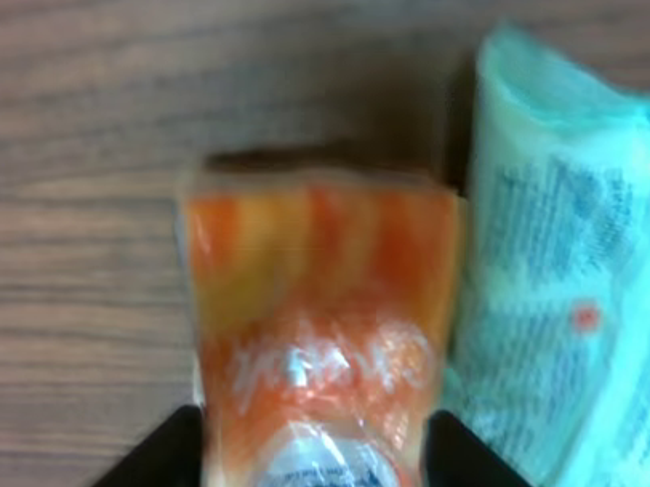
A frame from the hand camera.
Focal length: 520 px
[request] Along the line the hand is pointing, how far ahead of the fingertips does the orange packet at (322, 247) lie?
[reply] About 1.4 cm
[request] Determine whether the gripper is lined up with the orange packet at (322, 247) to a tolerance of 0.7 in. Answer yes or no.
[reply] No
